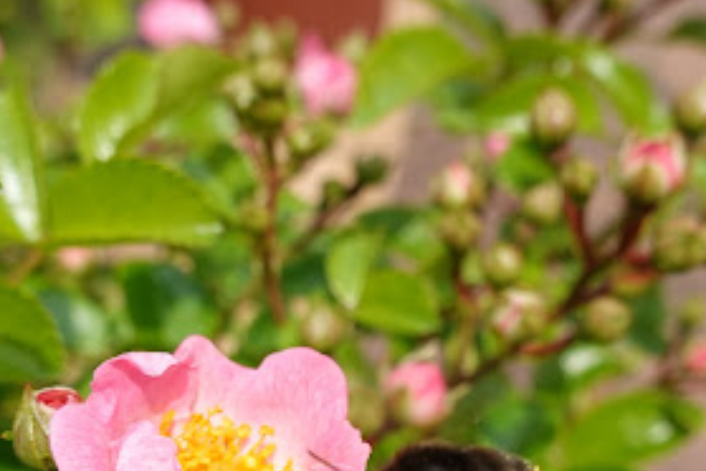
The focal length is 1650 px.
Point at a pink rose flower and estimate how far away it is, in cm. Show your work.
Position in the image: (213, 454)
Endpoints: (51, 446), (365, 462)
Size in pixels = sqrt((365 - 51)^2 + (462 - 446)^2) = 314 px
Real size: about 3.4 cm
Distance from the camera = focal length * real size / size in pixels = 1650 * 3.4 / 314 = 17.9 cm
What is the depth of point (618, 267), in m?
0.24
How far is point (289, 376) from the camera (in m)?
0.18
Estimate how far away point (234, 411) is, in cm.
19.2
